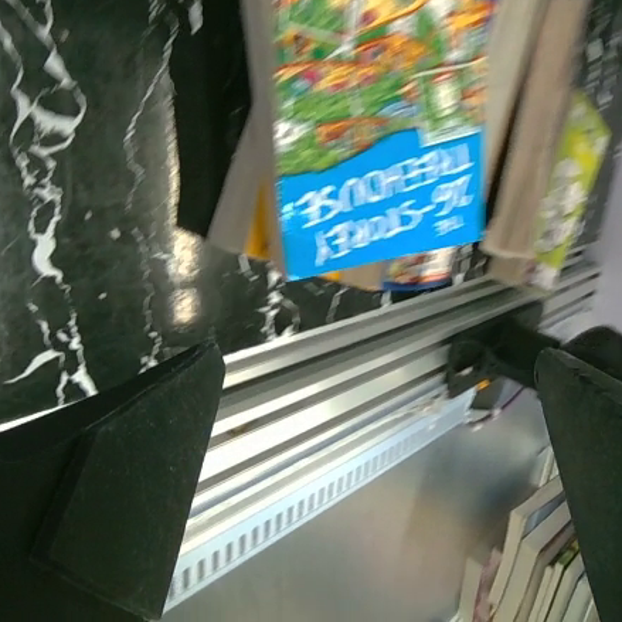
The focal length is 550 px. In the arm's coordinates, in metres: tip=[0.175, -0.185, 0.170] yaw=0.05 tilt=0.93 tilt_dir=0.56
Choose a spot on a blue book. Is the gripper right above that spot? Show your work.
Blue book: at (381, 20)
Going straight down, the gripper lands at: (99, 218)
Error right in the picture ≈ 0.130 m
Error up in the picture ≈ 0.081 m
Picture right, in the arm's axes = (cos(yaw), sin(yaw)) = (cos(0.05), sin(0.05)) = (0.999, 0.050)
Picture up, in the arm's axes = (-sin(yaw), cos(yaw)) = (-0.050, 0.999)
Move = error right × picture right + error up × picture up = 0.130 × (0.999, 0.050) + 0.081 × (-0.050, 0.999) = (0.126, 0.087) m
Goal = tip + move = (0.175, -0.185) + (0.126, 0.087) = (0.301, -0.098) m
Length of the move = √(0.126² + 0.087²) = 0.153 m
Lined up (within 0.02 m)? 0.153 ≥ 0.02, so no
